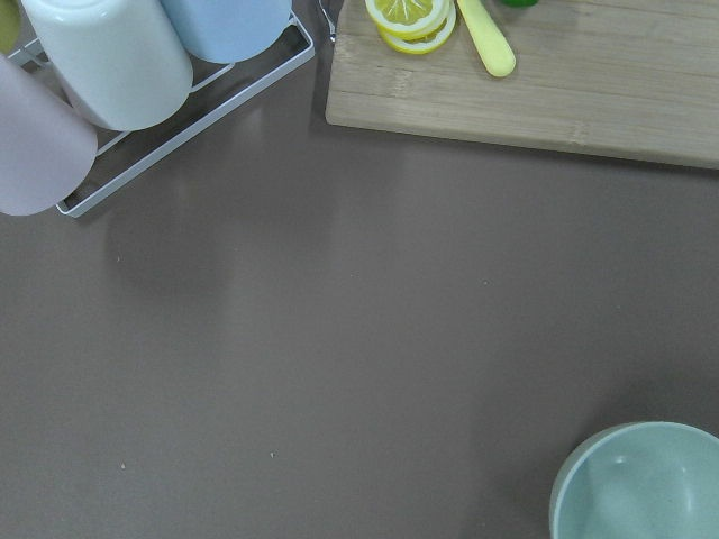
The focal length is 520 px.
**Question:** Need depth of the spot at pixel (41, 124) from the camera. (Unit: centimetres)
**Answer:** about 27.8 centimetres

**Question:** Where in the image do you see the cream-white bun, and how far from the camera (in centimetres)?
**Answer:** not in frame

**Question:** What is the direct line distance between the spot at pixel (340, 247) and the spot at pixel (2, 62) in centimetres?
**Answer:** about 22.8 centimetres

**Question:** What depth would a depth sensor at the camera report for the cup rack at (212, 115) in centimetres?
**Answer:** about 39.4 centimetres

